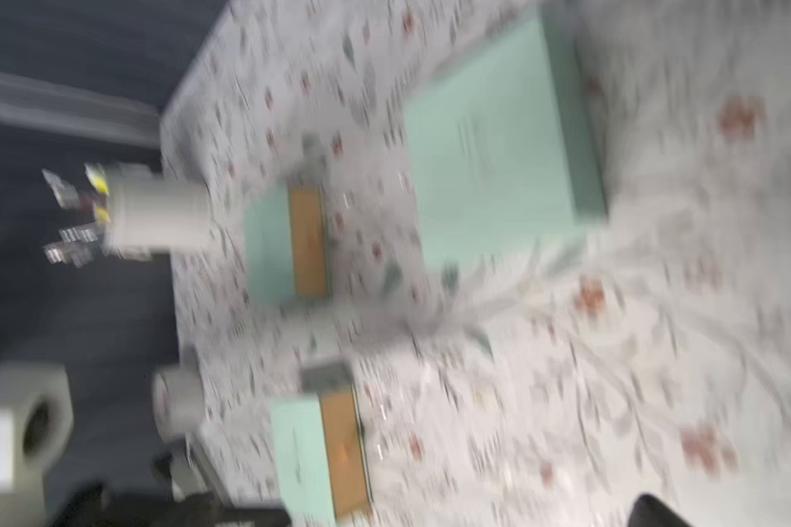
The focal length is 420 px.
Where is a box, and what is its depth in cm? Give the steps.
Location: (498, 132)
Edge pixels: (411, 157), (587, 120)
Size in the image = √((587 − 411)² + (157 − 120)²) = 180 px
Actual size ≈ 9.7 cm
Depth = focal length × actual size ÷ size in the image = 420 × 9.7 ÷ 180 = 22.6 cm
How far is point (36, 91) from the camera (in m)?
0.642
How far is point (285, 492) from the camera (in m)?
0.374
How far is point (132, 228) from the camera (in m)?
0.507
